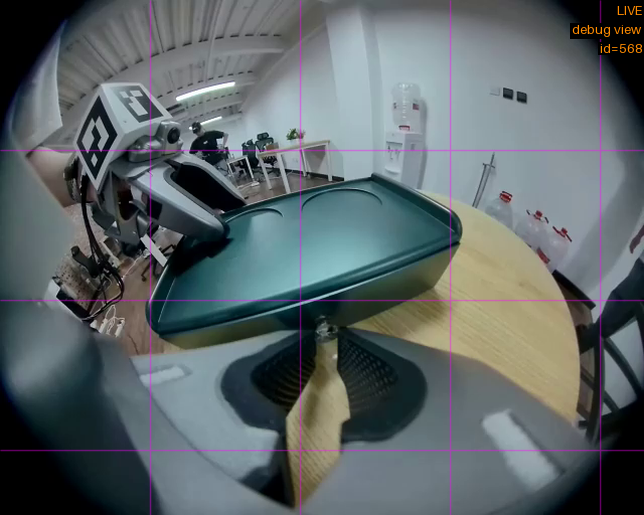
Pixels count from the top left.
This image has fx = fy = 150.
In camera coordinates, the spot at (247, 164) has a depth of 144 in.
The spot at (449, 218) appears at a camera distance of 4 in.
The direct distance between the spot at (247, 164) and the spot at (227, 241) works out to 197 in.
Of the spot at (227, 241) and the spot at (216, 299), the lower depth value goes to the spot at (216, 299).
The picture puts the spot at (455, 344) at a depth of 4 in.
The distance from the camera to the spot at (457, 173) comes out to 42 in.
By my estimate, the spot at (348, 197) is 6 in from the camera.
